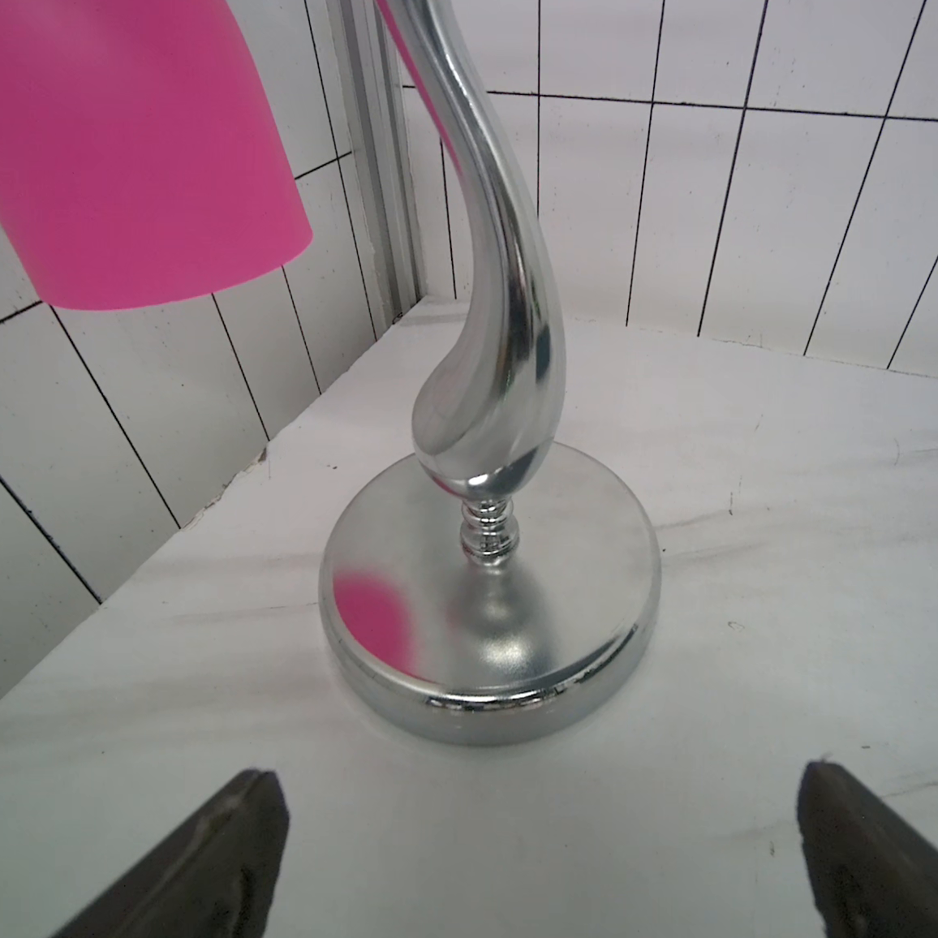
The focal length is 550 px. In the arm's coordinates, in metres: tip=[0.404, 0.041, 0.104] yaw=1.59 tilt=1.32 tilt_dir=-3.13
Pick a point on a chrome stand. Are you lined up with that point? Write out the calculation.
Chrome stand: at (488, 630)
Where the gripper would land, going straight down: (509, 926)
Offset right in the picture ≈ -0.007 m
Offset up in the picture ≈ 0.080 m
Picture right, in the arm's axes = (cos(yaw), sin(yaw)) = (cos(1.59), sin(1.59)) = (-0.019, 1.000)
Picture up, in the arm's axes = (-sin(yaw), cos(yaw)) = (-1.000, -0.019)
Move = offset right × picture right + offset up × picture up = -0.007 × (-0.019, 1.000) + 0.080 × (-1.000, -0.019) = (-0.080, -0.009) m
Target = tip + move = (0.404, 0.041) + (-0.080, -0.009) = (0.324, 0.032) m
Length of the move = √((-0.080)² + (-0.009)²) = 0.081 m
Lined up (within 0.02 m)? 0.081 ≥ 0.02, so no
